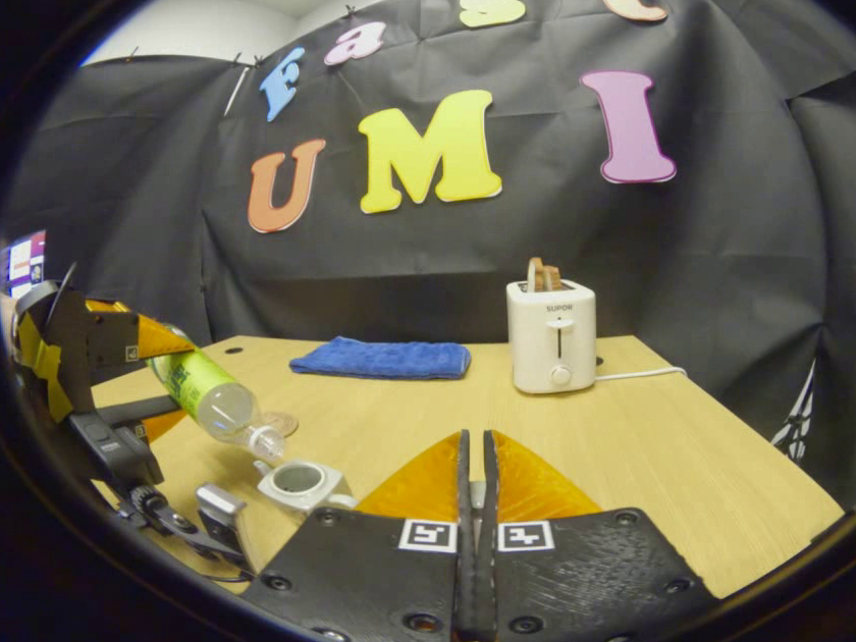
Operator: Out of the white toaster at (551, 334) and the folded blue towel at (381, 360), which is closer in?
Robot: The white toaster.
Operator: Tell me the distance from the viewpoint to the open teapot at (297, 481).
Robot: About 21 centimetres.
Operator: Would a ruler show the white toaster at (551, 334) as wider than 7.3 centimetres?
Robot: Yes.
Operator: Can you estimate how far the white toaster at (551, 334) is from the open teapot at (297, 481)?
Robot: About 38 centimetres.
